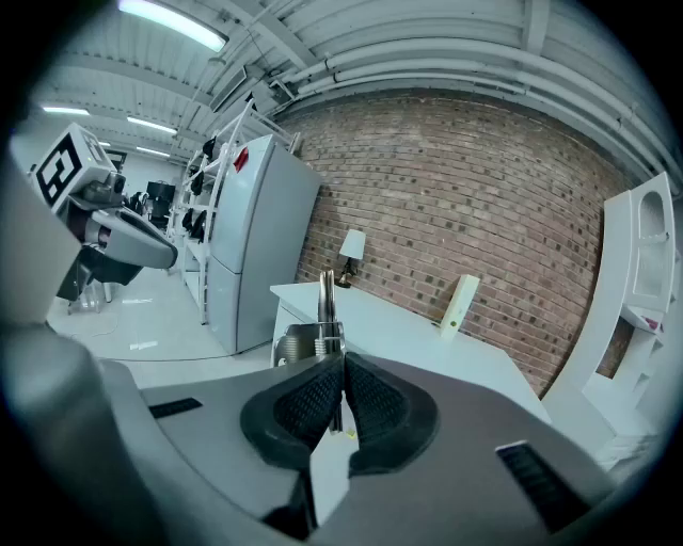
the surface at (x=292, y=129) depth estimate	1.521 m
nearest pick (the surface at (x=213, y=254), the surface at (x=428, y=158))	the surface at (x=428, y=158)
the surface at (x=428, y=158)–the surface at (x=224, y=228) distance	1.488 m
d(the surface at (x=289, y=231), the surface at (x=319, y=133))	1.129 m
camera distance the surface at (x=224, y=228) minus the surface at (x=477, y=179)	0.208 m
